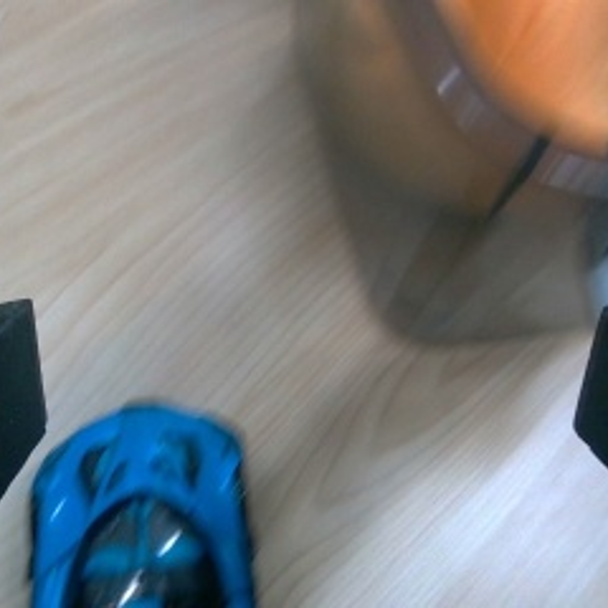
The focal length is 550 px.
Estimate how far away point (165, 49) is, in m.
0.282
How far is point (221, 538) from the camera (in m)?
0.162
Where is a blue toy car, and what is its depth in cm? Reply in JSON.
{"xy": [140, 535], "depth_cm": 15.9}
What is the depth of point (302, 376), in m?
0.209
